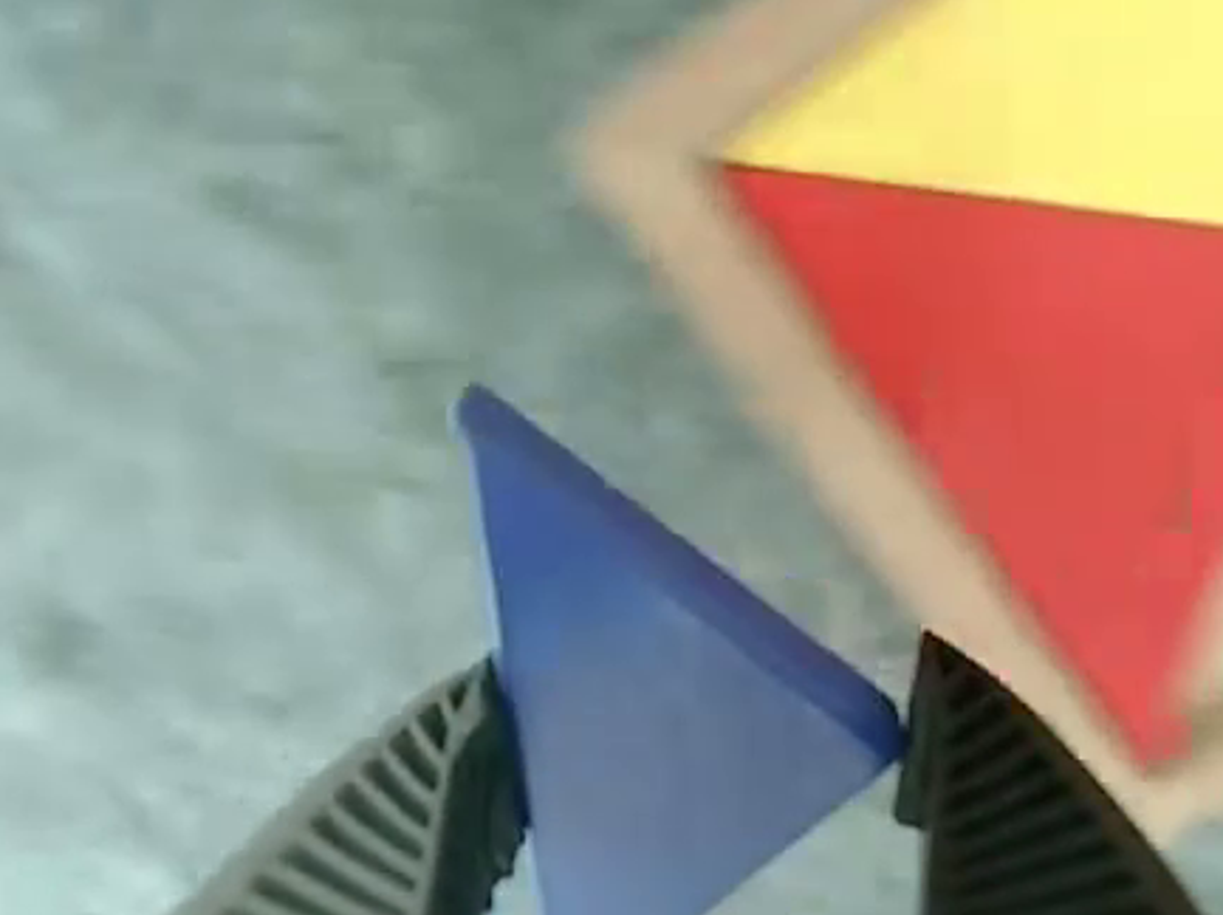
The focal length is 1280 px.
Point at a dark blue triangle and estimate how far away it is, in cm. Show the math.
Pixel: (653, 735)
Opposite edges: (505, 705), (825, 649)
Size in the image = sqrt((825 - 505)^2 + (705 - 649)^2) = 325 px
True size ≈ 2.9 cm
Distance = focal length * true size / size in the image = 1280 * 2.9 / 325 = 11.4 cm
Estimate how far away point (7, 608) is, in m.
0.164
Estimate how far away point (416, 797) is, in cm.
10.2
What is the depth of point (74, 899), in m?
0.186
